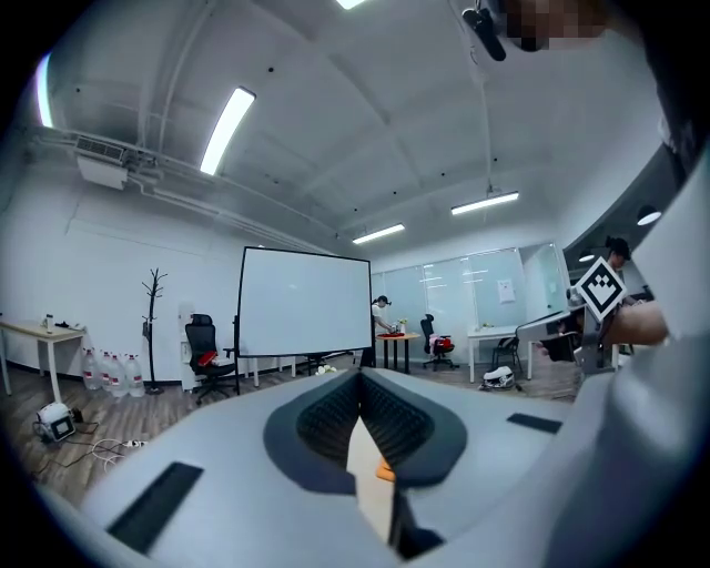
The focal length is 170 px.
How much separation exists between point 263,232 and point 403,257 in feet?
10.88

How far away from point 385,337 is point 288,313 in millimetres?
2060

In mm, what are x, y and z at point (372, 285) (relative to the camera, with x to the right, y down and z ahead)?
(479, -32, 4652)

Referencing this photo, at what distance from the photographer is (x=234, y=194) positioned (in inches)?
101.39

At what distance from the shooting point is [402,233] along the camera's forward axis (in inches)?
172.06

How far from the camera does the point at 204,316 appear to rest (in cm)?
195.7

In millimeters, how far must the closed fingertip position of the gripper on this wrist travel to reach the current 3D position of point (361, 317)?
1492

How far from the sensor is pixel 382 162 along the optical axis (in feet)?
8.28

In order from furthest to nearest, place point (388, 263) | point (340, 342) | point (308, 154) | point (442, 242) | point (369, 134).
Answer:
point (388, 263)
point (442, 242)
point (308, 154)
point (369, 134)
point (340, 342)

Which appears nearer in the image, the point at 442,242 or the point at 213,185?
the point at 213,185

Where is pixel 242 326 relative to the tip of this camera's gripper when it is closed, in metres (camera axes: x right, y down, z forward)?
(-0.871, 0.253, 1.013)

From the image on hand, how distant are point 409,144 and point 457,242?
2359mm

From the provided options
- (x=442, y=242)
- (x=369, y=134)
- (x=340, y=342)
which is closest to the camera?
(x=340, y=342)

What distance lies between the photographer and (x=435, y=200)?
3.27m

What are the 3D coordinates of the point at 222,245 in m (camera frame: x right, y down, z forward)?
(-2.400, -0.747, 2.518)

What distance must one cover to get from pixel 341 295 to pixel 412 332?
2.89 metres

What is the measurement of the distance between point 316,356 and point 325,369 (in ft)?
9.15

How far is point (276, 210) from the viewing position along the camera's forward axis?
3.38 metres

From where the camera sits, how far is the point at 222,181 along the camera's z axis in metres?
2.16

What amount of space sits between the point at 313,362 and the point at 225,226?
11.025 ft

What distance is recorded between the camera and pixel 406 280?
4.10 meters

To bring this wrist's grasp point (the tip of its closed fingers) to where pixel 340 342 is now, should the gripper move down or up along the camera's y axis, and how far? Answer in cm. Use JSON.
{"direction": "down", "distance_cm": 44.4}

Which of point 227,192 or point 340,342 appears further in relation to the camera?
point 227,192

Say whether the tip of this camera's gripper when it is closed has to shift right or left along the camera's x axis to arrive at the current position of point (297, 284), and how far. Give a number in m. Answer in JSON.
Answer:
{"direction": "left", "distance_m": 0.493}

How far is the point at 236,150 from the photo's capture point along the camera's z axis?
6.326ft

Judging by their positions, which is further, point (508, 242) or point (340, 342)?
point (508, 242)

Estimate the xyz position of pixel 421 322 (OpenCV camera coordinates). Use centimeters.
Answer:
(138.3, 74.6, 333.5)
